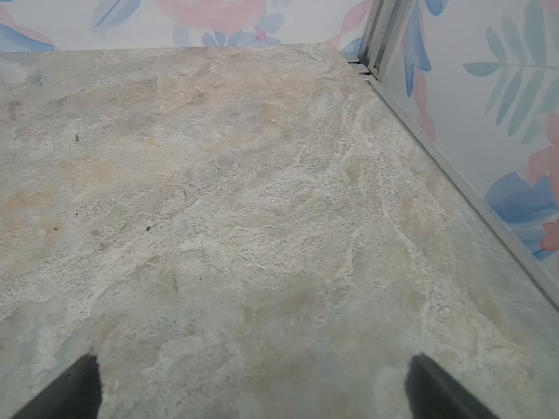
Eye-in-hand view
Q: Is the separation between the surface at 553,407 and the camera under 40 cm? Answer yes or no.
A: Yes
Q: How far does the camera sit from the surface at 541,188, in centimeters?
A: 30.2 cm or so.
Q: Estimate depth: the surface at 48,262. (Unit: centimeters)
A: It's 19.4 cm away.
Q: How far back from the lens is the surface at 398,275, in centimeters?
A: It's 22.5 cm away.
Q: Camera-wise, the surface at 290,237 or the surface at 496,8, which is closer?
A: The surface at 290,237 is nearer.
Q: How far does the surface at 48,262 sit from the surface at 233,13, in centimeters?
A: Best guess: 33.4 cm.
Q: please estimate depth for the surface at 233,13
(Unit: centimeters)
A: Roughly 38.8 cm.
